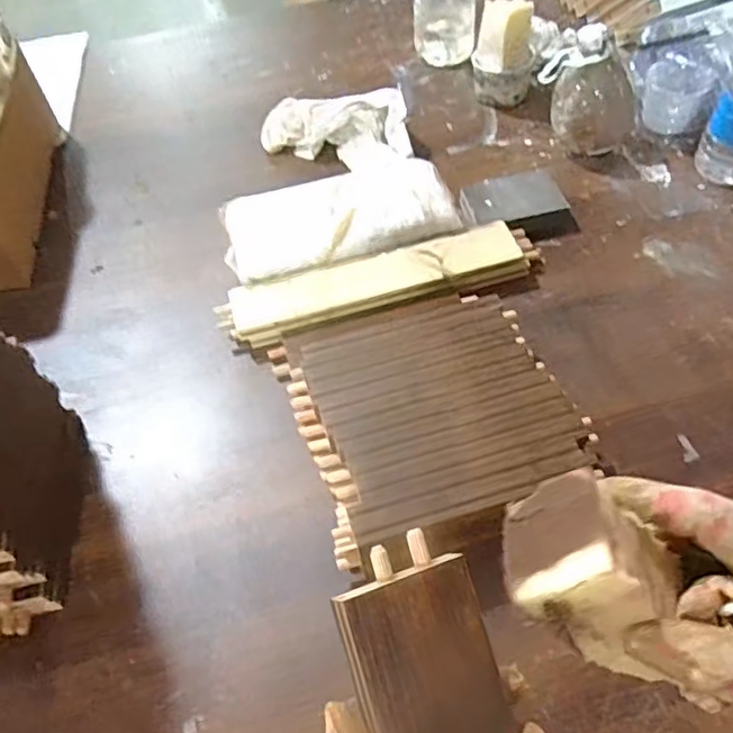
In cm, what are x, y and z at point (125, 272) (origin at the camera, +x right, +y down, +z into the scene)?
(-25.8, -10.0, 70.6)

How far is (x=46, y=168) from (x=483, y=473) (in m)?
0.645

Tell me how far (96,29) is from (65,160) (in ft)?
6.459

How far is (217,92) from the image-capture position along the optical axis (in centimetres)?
89.1

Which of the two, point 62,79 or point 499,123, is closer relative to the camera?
point 499,123

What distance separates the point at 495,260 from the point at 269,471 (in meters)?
0.295

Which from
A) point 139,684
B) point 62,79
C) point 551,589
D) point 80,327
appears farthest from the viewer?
point 62,79

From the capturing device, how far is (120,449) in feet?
1.903

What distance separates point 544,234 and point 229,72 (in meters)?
0.506

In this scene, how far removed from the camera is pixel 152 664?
0.478m

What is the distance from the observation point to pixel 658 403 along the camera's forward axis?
0.571m

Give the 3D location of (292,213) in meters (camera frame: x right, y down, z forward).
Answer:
(-0.074, -0.155, 0.666)

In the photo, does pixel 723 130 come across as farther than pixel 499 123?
No

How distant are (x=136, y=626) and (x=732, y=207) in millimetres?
696

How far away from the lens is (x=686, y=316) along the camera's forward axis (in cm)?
61.7

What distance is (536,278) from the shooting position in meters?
0.664

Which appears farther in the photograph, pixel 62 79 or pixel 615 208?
pixel 62 79

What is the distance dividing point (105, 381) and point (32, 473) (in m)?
0.120

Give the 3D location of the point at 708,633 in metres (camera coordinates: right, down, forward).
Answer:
(0.130, 0.102, 0.252)

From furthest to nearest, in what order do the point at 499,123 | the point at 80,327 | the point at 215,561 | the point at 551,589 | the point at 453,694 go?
1. the point at 499,123
2. the point at 80,327
3. the point at 215,561
4. the point at 453,694
5. the point at 551,589

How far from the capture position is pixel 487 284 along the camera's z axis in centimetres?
64.7

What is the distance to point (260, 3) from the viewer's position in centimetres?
259.8

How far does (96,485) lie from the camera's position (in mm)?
567
